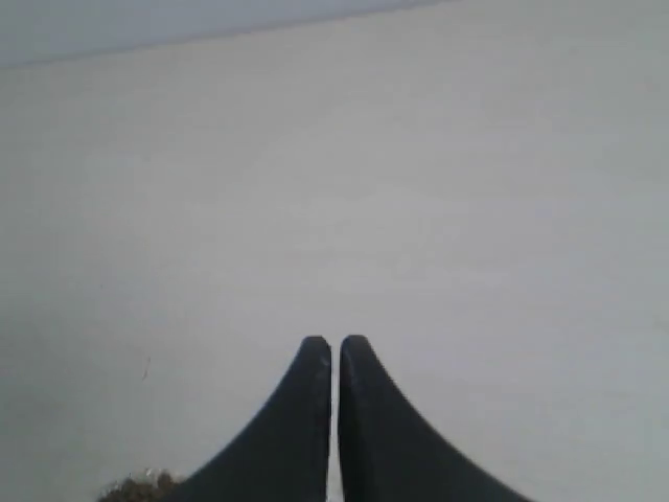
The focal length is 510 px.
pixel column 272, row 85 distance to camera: 0.42m.
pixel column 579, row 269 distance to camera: 0.29m.
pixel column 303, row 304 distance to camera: 0.34m.
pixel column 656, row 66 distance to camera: 0.31m.
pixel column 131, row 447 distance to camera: 0.34m.
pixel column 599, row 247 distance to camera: 0.29m.
